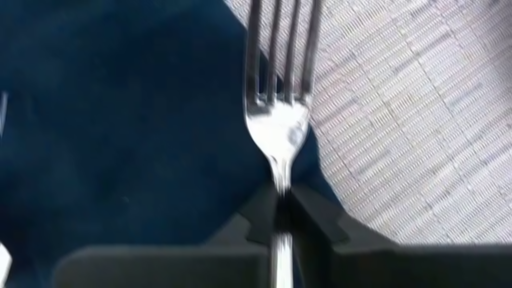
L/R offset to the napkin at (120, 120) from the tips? 6.6 cm to the left
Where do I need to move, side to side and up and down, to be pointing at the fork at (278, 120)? 0.2 cm to the left, 2.8 cm up
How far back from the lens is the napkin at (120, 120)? approx. 10.5 cm
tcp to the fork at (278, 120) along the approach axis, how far approx. 1.0 cm
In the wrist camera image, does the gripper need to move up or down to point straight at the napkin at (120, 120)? up
